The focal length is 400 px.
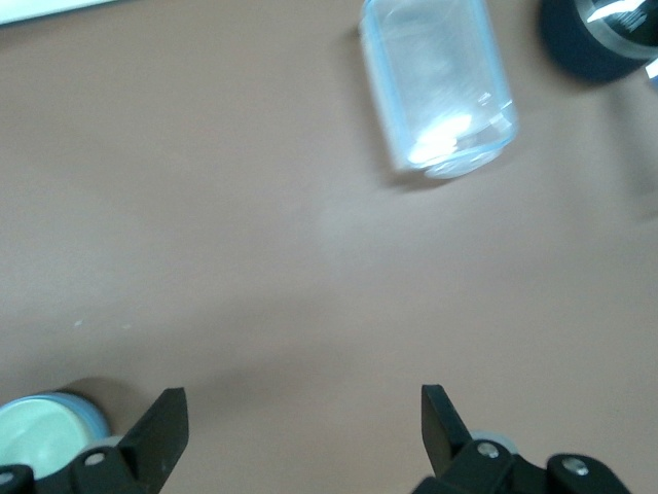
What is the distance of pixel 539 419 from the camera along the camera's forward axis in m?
0.504

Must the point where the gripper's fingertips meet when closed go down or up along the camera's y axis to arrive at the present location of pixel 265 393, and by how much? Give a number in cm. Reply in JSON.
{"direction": "down", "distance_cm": 11.9}

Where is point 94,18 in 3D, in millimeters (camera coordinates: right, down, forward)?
(-290, -282, 481)

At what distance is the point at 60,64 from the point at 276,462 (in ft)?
1.816

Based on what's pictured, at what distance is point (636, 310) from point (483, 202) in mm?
247

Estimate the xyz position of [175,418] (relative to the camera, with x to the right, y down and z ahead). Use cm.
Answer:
(-5.5, 6.0, 13.9)

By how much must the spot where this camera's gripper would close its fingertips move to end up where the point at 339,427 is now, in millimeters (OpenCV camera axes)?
(21, 162, 328)

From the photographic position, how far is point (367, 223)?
49.7 cm

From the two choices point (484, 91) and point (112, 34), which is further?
point (112, 34)

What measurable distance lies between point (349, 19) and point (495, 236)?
1.084 ft

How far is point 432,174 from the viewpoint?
0.454 m

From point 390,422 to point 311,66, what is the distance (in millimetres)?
455

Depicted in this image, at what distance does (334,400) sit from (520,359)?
0.242 meters

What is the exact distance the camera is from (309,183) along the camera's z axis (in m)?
0.494

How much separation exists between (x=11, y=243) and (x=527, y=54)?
68.5 centimetres

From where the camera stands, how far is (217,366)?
486mm

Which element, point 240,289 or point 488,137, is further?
point 240,289

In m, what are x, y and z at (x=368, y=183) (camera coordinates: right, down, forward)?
(0.046, -0.081, 0.498)

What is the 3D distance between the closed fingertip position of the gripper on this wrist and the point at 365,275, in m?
0.338

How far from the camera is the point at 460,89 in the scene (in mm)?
457

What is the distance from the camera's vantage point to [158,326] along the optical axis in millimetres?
483

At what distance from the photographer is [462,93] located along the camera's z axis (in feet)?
1.498

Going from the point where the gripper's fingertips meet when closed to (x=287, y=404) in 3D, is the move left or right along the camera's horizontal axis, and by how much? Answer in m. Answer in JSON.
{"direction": "left", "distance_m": 0.044}

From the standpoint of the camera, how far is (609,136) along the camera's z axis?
1.685ft
